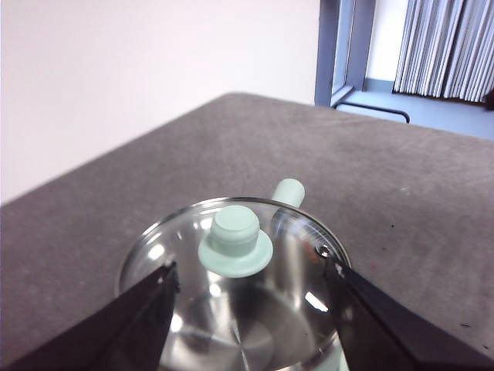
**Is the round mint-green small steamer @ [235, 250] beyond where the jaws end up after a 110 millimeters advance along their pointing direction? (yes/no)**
no

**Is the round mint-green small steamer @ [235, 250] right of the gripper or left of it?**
left

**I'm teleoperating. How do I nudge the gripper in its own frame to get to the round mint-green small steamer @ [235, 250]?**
12 millimeters left, 43 millimeters down and 85 millimeters forward

